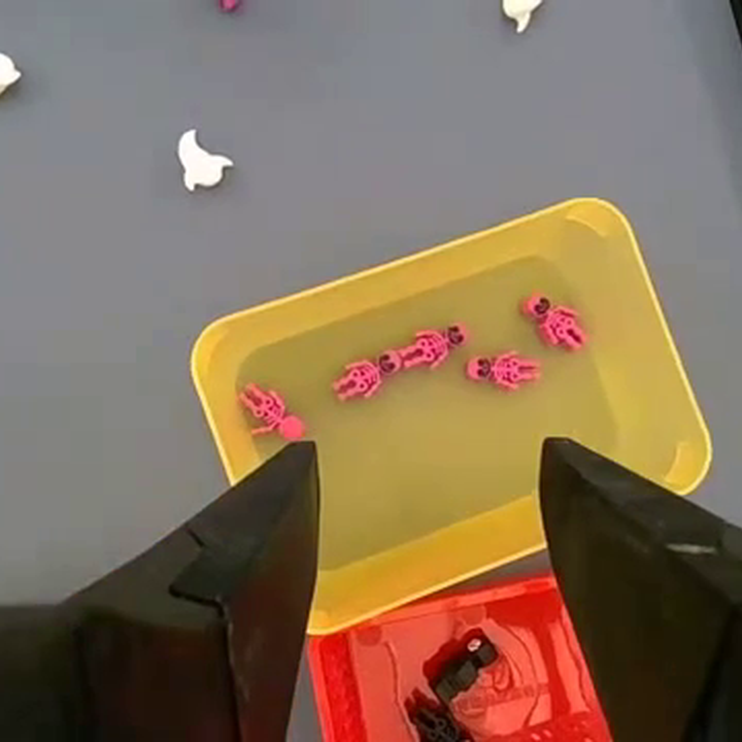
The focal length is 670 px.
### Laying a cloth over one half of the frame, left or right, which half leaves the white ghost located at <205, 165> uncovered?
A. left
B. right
B.

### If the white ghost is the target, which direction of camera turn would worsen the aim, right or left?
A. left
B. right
B.

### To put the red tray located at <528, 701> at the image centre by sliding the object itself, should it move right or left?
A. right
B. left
B.

